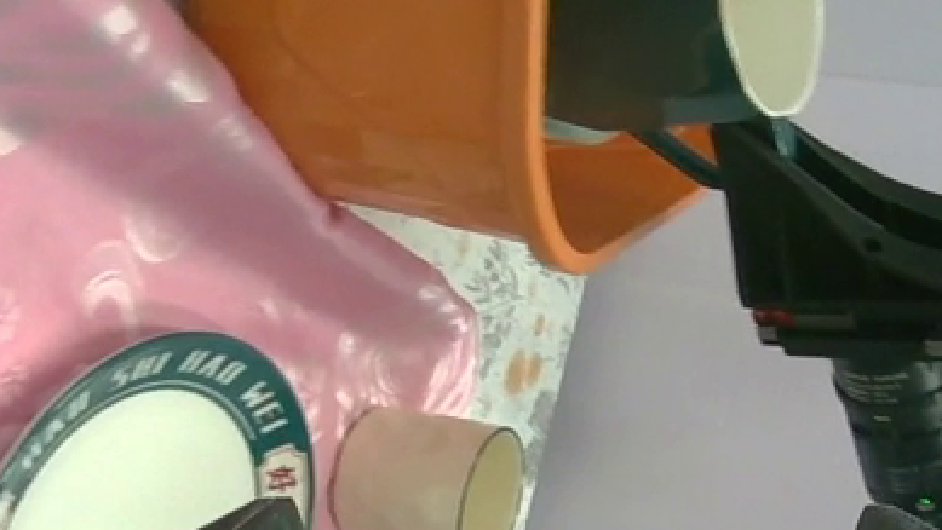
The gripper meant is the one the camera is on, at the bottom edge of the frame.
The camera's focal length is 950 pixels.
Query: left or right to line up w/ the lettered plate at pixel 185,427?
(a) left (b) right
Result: a
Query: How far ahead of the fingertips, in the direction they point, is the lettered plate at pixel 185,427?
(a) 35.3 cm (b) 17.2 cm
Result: b
